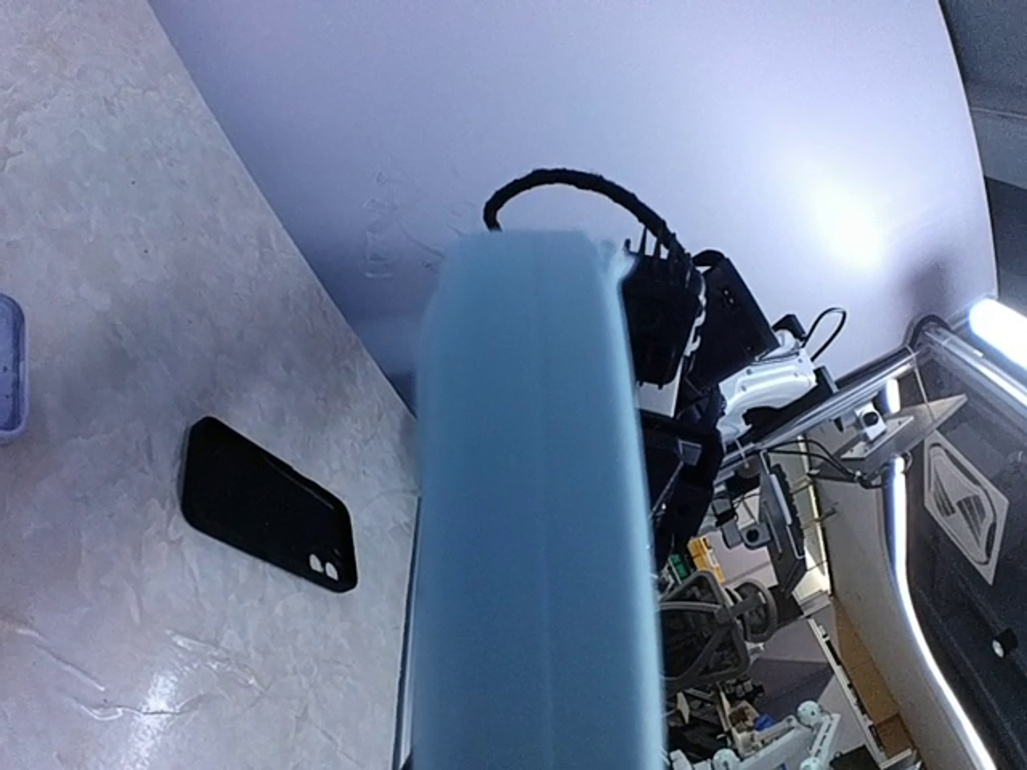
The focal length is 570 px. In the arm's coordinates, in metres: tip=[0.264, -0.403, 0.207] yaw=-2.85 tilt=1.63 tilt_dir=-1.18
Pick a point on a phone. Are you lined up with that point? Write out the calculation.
Phone: at (244, 498)
Going straight down, the gripper lands: below the image
Gap right in the image ≈ -0.004 m
Gap up in the image ≈ 0.205 m
Image right, in the arm's axes = (cos(yaw), sin(yaw)) = (cos(-2.85), sin(-2.85)) = (-0.958, -0.287)
Image up, in the arm's axes = (-sin(yaw), cos(yaw)) = (0.287, -0.958)
Move = gap right × image right + gap up × image up = -0.004 × (-0.958, -0.287) + 0.205 × (0.287, -0.958) = (0.063, -0.195) m
Target = tip + move = (0.264, -0.403) + (0.063, -0.195) = (0.327, -0.598) m
Distance to move = √(0.063² + (-0.195)²) = 0.205 m
Lined up (within 0.02 m)? 0.205 ≥ 0.02, so no
